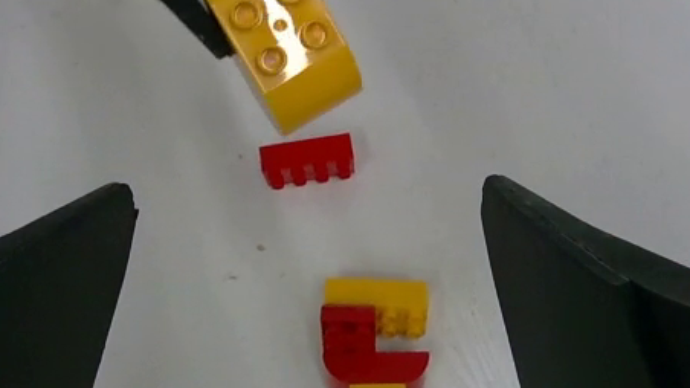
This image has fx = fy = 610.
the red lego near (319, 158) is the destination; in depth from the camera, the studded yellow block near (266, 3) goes farther
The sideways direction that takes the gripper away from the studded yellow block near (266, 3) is right.
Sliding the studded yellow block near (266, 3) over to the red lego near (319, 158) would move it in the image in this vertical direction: down.
